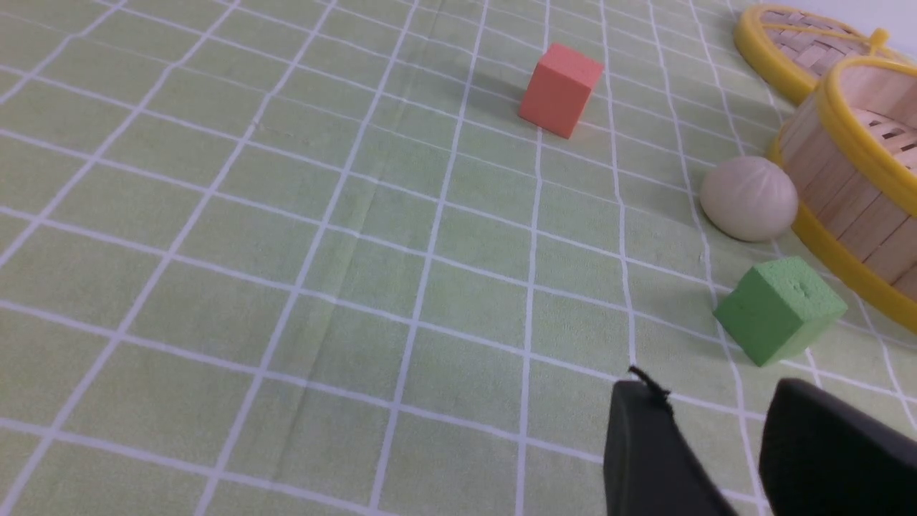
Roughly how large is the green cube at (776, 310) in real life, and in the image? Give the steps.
Physical size ≈ 5.0 cm
Opposite edges: (738, 346), (817, 272)
Apparent size = √((817 − 738)² + (346 − 272)²) = 108 px
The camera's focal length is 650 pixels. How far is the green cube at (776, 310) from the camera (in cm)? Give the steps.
Depth = focal length × physical size / apparent size = 650 × 5.0 / 108 = 30.1 cm
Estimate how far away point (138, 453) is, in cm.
20.4
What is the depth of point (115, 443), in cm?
20.4
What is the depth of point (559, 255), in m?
0.33
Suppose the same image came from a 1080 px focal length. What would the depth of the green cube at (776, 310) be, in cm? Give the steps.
Depth = focal length × physical size / apparent size = 1080 × 5.0 / 108 = 50.0 cm
